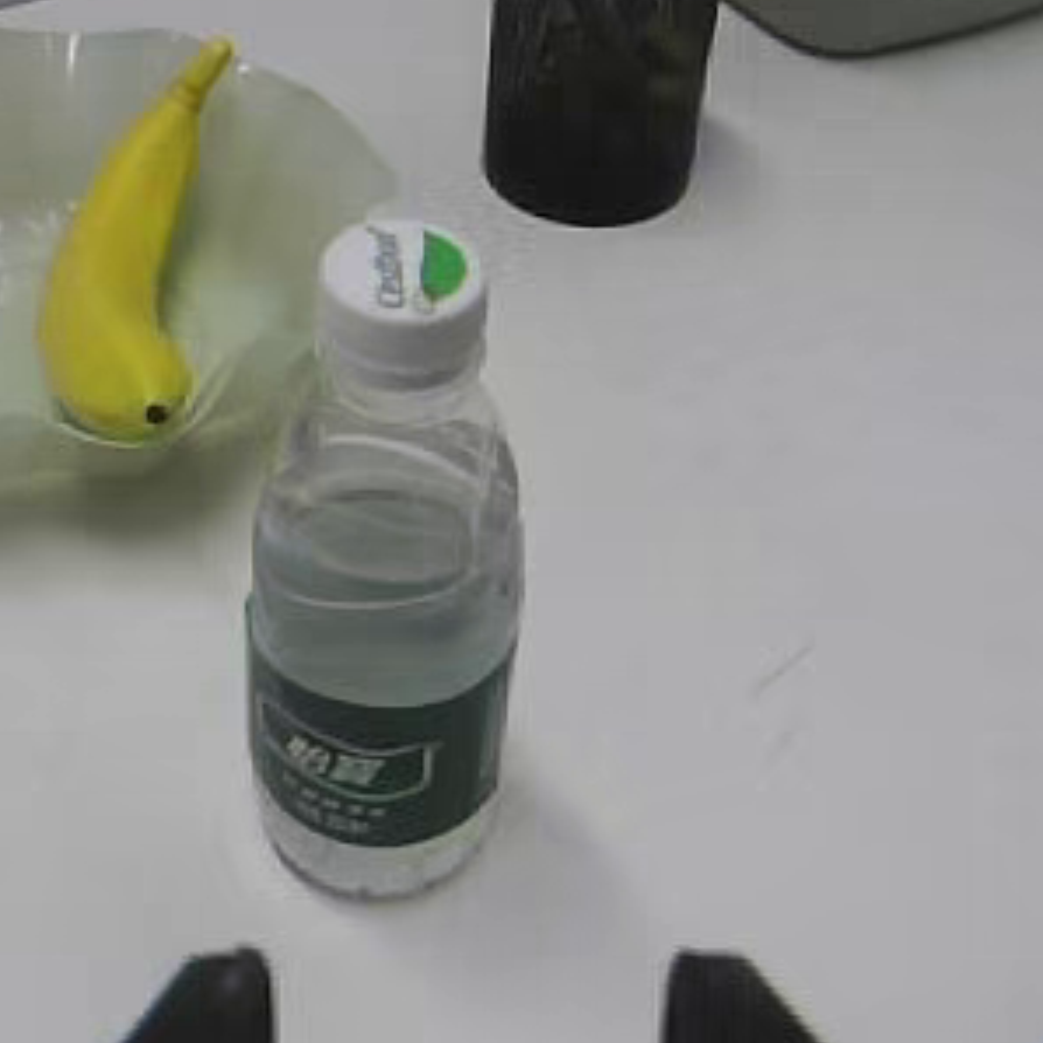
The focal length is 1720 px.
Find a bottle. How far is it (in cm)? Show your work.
Position in the image: (390, 540)
Endpoints: (253, 560), (519, 560)
Size in pixels = 519 − 253 = 266 px
Real size ≈ 5.4 cm
Distance = focal length × real size / size in pixels = 1720 × 5.4 / 266 = 34.9 cm
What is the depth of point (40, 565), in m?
0.49
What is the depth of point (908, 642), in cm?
48.1
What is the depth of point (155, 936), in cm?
40.7
